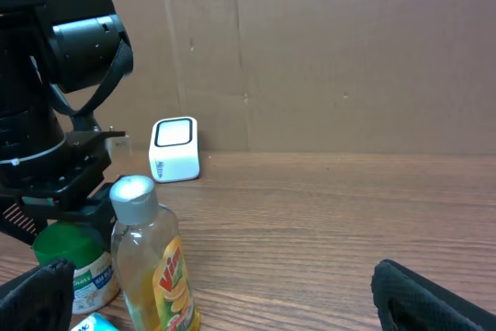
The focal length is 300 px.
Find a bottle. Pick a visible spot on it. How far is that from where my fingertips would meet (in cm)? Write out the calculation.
Where the fingertips would meet: pixel (230, 273), depth ~ 9.5 cm
Bottle: pixel (146, 247), depth ~ 21.2 cm
Forward = object depth - fingertip depth = 21.2 - 9.5 = 11.7 cm
Right of the fingertips ~ -6.0 cm
Down from the fingertips ~ 2.5 cm
Total distance = sqrt(forward**2 + right**2 + down**2) = sqrt(11.7**2 + (-6.0)**2 + 2.5**2) = 13.4 cm
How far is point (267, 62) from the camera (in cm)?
56.7
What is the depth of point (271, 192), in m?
0.49
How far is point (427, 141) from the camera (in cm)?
54.6
